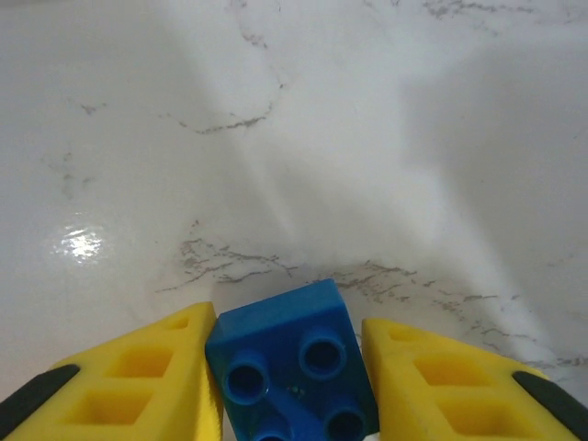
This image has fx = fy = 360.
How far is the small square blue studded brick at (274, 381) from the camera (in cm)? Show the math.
Actual size ≈ 2.9 cm
Opposite edges: (224, 398), (360, 354)
Size in pixels = √((360 − 224)² + (398 − 354)²) = 143 px
Depth = focal length × actual size ÷ size in pixels = 360 × 2.9 ÷ 143 = 7.3 cm
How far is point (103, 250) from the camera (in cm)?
9.9
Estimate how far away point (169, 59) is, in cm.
9.6
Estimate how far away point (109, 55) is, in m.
0.096
